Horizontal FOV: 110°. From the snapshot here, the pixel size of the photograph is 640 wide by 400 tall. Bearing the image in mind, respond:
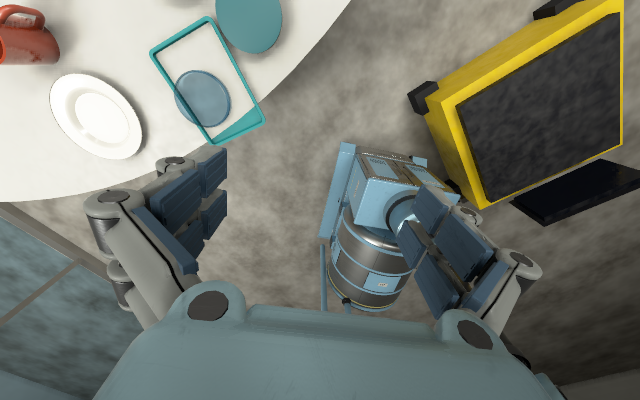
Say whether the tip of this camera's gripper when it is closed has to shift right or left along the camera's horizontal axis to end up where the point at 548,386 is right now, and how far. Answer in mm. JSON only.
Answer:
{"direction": "right", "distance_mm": 309}

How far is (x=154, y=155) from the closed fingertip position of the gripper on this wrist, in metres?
0.574

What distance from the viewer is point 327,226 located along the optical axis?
1.551m

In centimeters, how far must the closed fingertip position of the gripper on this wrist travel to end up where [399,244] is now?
6.4

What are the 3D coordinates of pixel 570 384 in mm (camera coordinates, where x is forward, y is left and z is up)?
(3092, -3435, -2530)

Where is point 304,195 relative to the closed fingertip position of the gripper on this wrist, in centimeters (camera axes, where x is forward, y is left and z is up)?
(146.1, 11.1, 3.2)

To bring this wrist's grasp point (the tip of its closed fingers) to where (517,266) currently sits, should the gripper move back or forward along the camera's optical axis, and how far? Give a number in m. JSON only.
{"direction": "back", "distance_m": 0.065}

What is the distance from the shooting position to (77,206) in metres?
1.644

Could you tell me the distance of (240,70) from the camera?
0.458m

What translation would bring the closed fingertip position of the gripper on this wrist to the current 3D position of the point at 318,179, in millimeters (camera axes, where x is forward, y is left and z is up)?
(1399, 11, 140)

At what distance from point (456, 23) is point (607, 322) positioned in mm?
3459

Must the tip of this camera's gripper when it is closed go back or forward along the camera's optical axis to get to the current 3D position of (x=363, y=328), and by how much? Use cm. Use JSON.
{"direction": "back", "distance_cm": 9.6}

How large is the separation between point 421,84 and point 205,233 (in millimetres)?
1457

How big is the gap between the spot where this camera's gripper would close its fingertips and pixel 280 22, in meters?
0.406

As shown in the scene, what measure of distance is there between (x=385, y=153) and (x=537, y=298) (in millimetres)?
2296

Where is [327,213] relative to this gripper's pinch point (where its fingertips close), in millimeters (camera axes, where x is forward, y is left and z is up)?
(1351, -49, -90)

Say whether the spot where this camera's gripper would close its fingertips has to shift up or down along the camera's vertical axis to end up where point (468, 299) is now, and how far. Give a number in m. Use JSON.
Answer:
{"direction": "down", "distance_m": 0.031}

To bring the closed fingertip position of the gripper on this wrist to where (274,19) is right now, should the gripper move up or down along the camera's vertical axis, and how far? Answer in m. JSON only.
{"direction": "up", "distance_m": 0.316}

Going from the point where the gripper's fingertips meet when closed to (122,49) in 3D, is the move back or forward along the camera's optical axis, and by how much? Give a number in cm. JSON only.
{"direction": "forward", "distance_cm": 29.0}

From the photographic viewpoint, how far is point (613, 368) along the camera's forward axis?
9.476 feet
